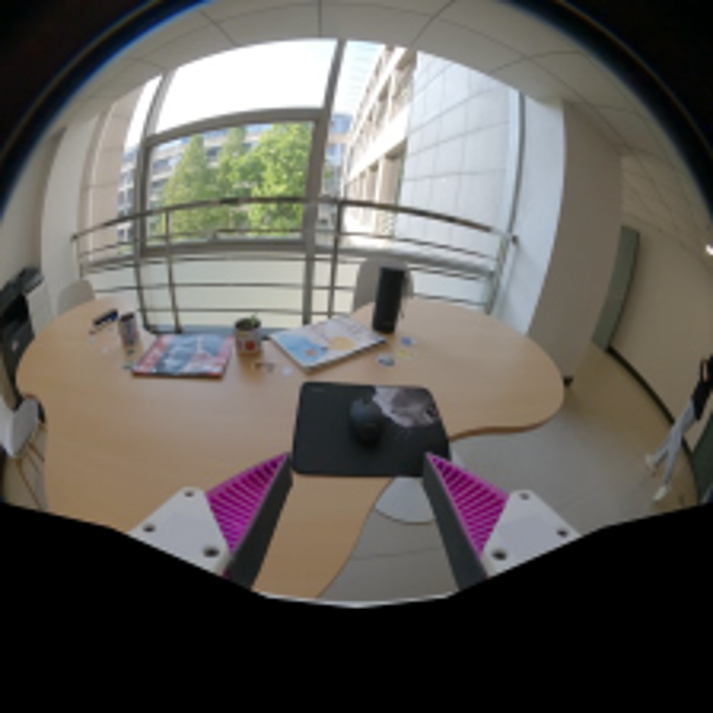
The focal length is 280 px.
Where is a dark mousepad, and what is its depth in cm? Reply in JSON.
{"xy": [326, 440], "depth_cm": 49.0}
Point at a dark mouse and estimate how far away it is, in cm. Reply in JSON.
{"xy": [367, 418], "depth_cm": 49.7}
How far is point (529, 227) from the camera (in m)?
1.645
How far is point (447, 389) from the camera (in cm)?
66.3
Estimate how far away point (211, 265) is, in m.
1.789
